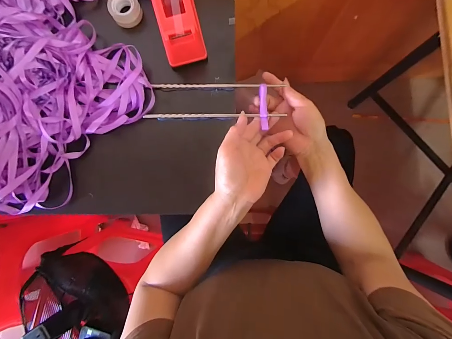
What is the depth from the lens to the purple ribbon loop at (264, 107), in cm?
38.9
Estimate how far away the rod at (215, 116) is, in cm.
39.7
